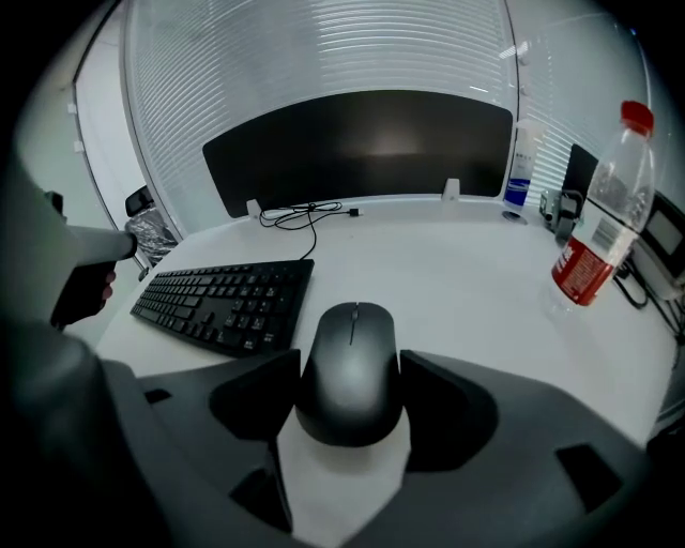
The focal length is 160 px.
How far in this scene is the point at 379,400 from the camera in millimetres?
72

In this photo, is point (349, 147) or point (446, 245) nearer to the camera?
point (446, 245)

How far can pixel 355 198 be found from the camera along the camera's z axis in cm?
38.7

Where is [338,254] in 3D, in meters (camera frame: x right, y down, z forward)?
(-0.009, -0.029, 0.240)

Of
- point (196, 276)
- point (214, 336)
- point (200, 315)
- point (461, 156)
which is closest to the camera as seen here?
point (214, 336)

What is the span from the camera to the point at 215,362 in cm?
12.7

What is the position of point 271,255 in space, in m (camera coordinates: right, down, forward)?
(-0.128, -0.032, 0.266)

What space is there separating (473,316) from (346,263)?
163 millimetres

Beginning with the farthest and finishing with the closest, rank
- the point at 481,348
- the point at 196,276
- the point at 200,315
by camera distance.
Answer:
the point at 196,276 > the point at 200,315 > the point at 481,348

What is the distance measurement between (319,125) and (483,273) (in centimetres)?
40.6

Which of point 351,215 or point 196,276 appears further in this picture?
point 351,215

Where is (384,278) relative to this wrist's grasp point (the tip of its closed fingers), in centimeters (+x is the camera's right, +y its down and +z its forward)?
(5.4, -4.7, 8.3)

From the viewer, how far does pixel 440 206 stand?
1.084 ft

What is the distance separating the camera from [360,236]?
0.885ft

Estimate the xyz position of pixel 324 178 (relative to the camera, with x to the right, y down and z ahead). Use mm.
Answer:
(-49, -230, 356)

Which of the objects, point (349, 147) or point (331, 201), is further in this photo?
point (331, 201)

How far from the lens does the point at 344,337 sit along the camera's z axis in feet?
0.32

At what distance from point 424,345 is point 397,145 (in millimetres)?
384

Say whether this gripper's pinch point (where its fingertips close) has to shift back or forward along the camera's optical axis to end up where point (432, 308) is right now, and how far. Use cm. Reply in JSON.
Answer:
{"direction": "forward", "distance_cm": 4.3}

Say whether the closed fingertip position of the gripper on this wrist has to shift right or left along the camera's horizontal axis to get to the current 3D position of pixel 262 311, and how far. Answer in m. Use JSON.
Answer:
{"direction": "left", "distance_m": 0.076}

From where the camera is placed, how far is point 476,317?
132mm

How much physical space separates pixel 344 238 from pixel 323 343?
8.01 inches

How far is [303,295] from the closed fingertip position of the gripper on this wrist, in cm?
7.8

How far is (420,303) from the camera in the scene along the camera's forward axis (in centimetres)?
15.7

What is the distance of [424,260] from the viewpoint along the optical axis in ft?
0.67

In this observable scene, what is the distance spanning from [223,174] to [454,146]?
23.25 inches

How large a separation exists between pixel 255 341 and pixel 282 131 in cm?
41.5
